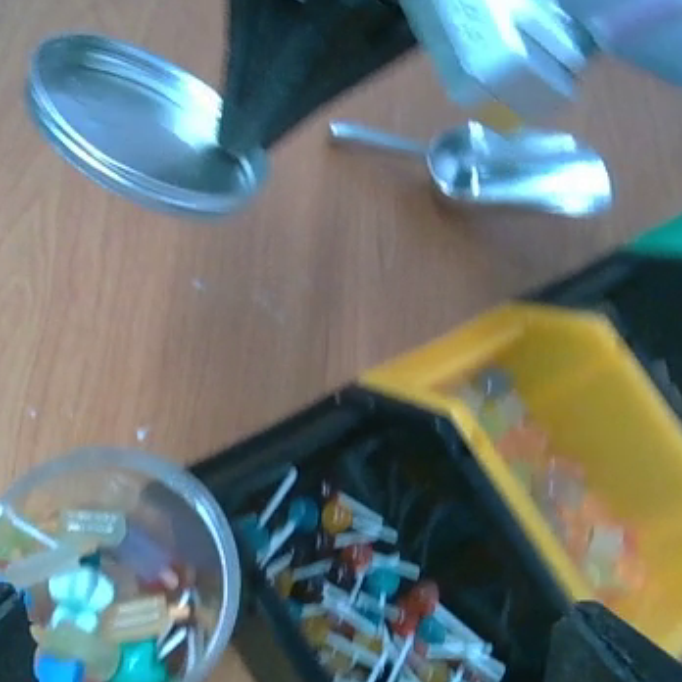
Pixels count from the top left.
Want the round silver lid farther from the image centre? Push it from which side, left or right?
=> Right.
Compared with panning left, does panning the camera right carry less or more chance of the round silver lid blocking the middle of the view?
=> Less.
